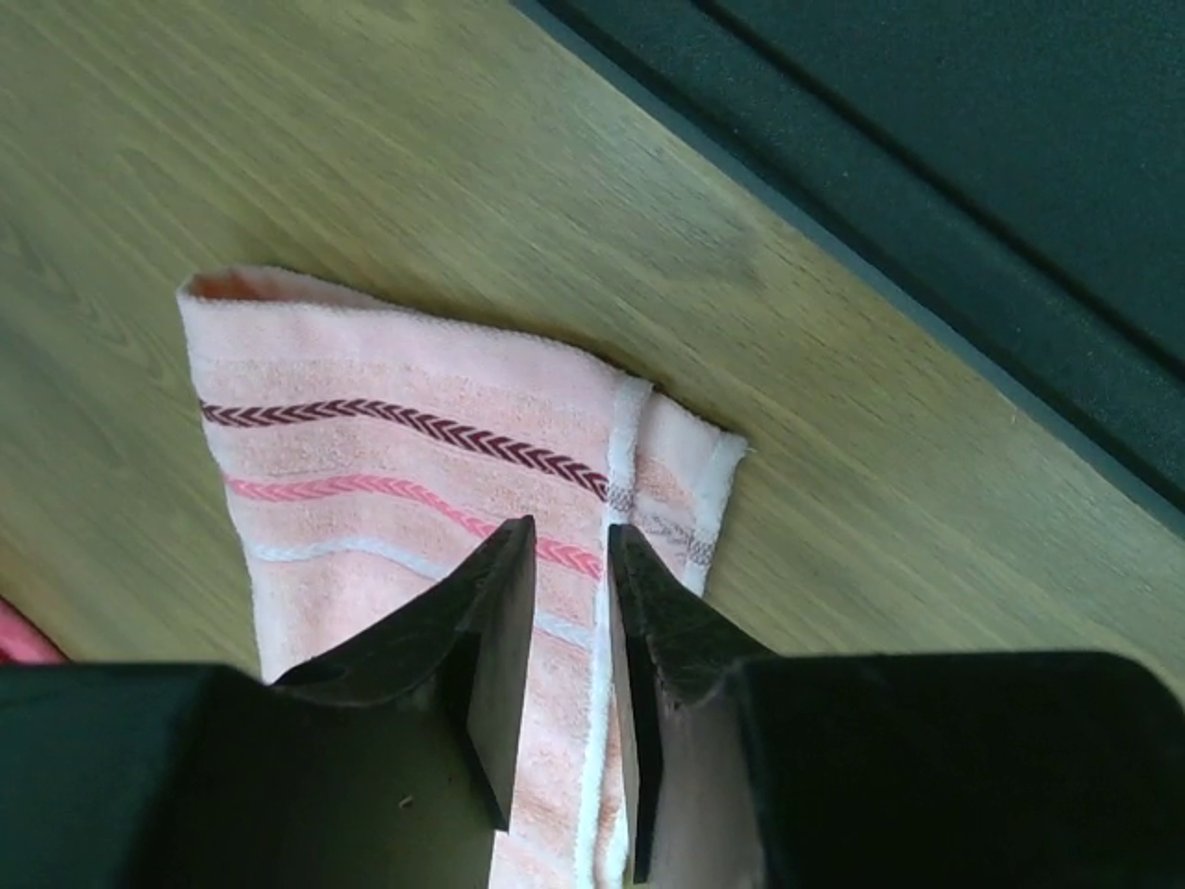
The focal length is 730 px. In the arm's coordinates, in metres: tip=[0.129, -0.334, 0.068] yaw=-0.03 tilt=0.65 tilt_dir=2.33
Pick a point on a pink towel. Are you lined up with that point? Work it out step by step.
Pink towel: at (376, 430)
Where the gripper would land, going straight down: (657, 452)
Error right in the picture ≈ -0.091 m
Error up in the picture ≈ -0.010 m (measured in the arm's xy plane; from this camera angle, the point appears above the landing spot)
Picture right, in the arm's axes = (cos(yaw), sin(yaw)) = (cos(-0.03), sin(-0.03)) = (1.000, -0.030)
Picture up, in the arm's axes = (-sin(yaw), cos(yaw)) = (0.030, 1.000)
Move = error right × picture right + error up × picture up = -0.091 × (1.000, -0.030) + (-0.010) × (0.030, 1.000) = (-0.091, -0.007) m
Goal = tip + move = (0.129, -0.334) + (-0.091, -0.007) = (0.038, -0.341) m
Length of the move = √((-0.091)² + (-0.007)²) = 0.091 m
Lined up (within 0.02 m)? 0.091 ≥ 0.02, so no
